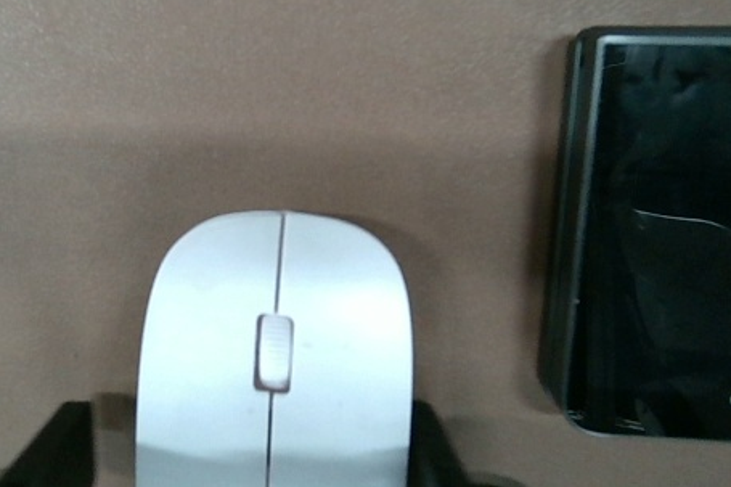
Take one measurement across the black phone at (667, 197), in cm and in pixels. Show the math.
Actual size ≈ 8.1 cm
Endpoints: (667, 28), (667, 434)
Size in pixels = 434 - 28 = 406 px
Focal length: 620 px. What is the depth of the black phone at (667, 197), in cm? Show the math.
Distance = focal length * actual size / size in pixels = 620 * 8.1 / 406 = 12.4 cm
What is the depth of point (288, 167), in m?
0.14
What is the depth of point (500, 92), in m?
0.13
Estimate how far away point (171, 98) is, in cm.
13.6
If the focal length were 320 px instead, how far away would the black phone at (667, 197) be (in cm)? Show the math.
Distance = focal length * actual size / size in pixels = 320 * 8.1 / 406 = 6.4 cm
